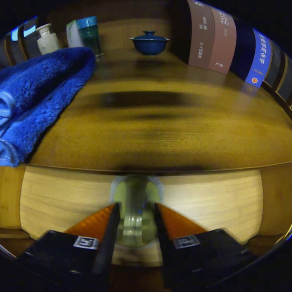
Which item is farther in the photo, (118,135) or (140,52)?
(140,52)

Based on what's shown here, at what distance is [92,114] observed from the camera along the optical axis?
10.7 cm

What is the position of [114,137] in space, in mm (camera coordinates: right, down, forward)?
(-23, -7, 94)

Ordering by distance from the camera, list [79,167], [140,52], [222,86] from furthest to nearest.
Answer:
[140,52] → [222,86] → [79,167]

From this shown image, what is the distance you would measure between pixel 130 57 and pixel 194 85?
142 mm

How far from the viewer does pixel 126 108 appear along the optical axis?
110 mm

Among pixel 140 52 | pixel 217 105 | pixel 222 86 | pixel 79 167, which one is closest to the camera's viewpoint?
pixel 79 167

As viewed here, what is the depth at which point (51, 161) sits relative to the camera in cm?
8.3

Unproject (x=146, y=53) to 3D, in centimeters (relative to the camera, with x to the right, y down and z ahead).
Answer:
(0.4, -19.8, 18.6)

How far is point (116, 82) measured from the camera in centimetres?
13.5

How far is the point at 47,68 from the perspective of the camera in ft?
0.239

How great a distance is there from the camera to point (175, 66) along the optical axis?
161 millimetres

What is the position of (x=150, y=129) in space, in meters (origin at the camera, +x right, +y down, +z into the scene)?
(0.003, -0.014, 0.098)

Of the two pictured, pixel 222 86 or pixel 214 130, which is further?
pixel 222 86

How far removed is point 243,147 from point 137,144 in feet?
0.285

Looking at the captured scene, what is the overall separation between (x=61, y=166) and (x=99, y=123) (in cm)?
4.9

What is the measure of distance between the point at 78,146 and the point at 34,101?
0.061m

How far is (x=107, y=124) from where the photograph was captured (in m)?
0.100

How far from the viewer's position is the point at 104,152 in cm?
8.7

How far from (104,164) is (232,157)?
0.303ft

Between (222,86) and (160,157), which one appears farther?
(222,86)

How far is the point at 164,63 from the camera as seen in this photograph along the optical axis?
16.8 cm

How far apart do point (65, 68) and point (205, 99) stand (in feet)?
0.485
